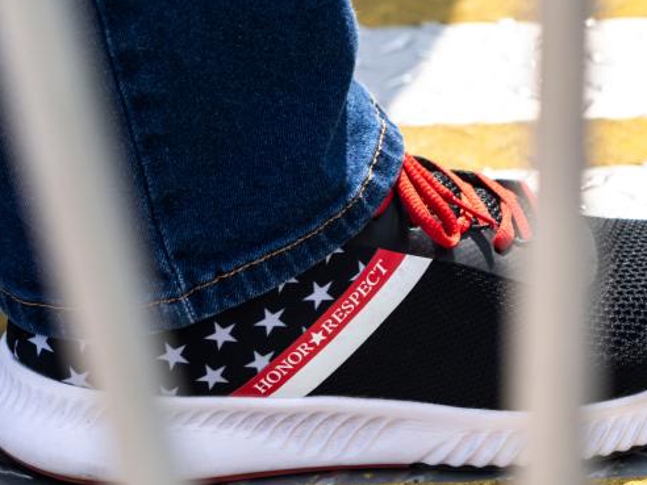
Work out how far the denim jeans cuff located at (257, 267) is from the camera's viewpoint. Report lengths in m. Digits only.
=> 0.924
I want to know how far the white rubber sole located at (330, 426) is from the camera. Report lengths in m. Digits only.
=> 0.973
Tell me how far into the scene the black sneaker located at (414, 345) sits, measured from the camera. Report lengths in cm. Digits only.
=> 96.5
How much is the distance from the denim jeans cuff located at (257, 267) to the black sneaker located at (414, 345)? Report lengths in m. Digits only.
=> 0.079
